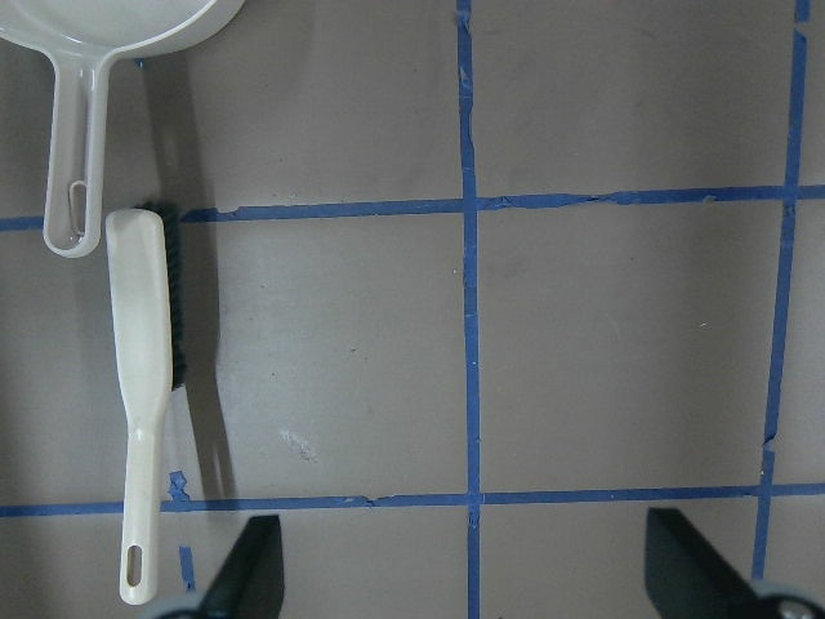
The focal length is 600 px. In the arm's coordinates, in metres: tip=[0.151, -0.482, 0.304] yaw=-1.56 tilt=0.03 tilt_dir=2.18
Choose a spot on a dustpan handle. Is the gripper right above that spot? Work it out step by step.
Dustpan handle: at (81, 80)
Where the gripper would land: (440, 333)
Error right in the picture ≈ -0.229 m
Error up in the picture ≈ 0.180 m
Picture right, in the arm's axes = (cos(yaw), sin(yaw)) = (cos(-1.56), sin(-1.56)) = (0.011, -1.000)
Picture up, in the arm's axes = (-sin(yaw), cos(yaw)) = (1.000, 0.011)
Move = error right × picture right + error up × picture up = -0.229 × (0.011, -1.000) + 0.180 × (1.000, 0.011) = (0.177, 0.231) m
New position = tip + move = (0.151, -0.482) + (0.177, 0.231) = (0.328, -0.251) m
Distance to move = √(0.177² + 0.231²) = 0.291 m
Lined up (within 0.02 m)? 0.291 ≥ 0.02, so no
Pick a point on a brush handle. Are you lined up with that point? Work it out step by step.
Brush handle: at (142, 499)
Where the gripper would land: (440, 333)
Error right in the picture ≈ -0.211 m
Error up in the picture ≈ -0.103 m
Picture right, in the arm's axes = (cos(yaw), sin(yaw)) = (cos(-1.56), sin(-1.56)) = (0.011, -1.000)
Picture up, in the arm's axes = (-sin(yaw), cos(yaw)) = (1.000, 0.011)
Move = error right × picture right + error up × picture up = -0.211 × (0.011, -1.000) + (-0.103) × (1.000, 0.011) = (-0.105, 0.210) m
New position = tip + move = (0.151, -0.482) + (-0.105, 0.210) = (0.046, -0.272) m
Distance to move = √((-0.105)² + 0.210²) = 0.235 m
Lined up (within 0.02 m)? 0.235 ≥ 0.02, so no
